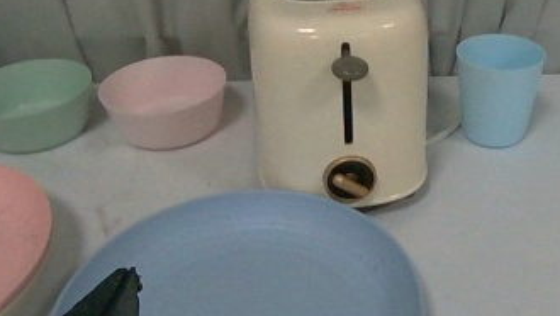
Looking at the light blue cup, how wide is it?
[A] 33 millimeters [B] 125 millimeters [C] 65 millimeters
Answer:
C
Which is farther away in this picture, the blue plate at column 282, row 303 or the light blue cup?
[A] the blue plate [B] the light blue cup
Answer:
B
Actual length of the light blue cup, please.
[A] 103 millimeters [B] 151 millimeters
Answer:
A
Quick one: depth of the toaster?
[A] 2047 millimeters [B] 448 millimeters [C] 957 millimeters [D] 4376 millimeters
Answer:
B
